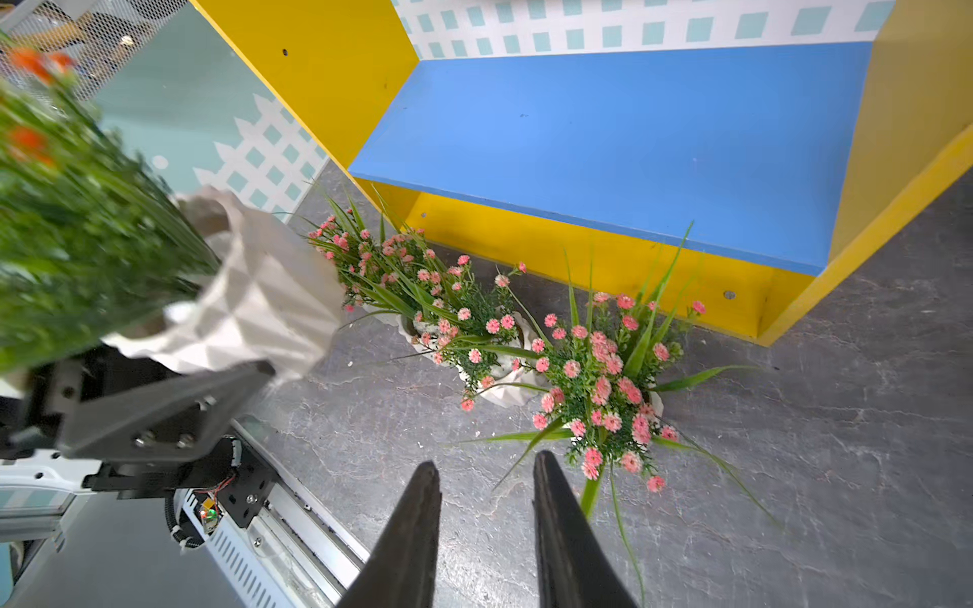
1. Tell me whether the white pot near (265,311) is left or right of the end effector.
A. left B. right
A.
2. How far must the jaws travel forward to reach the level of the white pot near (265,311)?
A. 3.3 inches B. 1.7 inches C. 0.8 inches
A.
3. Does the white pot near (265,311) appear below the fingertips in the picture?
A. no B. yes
A.
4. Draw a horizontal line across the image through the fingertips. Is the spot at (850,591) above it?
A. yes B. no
B.
